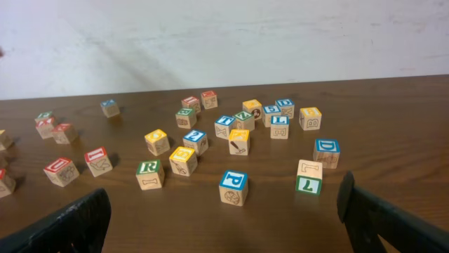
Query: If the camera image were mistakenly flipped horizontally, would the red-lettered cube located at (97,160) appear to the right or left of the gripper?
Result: right
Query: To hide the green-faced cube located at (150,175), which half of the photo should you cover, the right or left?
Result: left
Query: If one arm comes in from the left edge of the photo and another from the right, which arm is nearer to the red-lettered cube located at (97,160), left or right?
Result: left
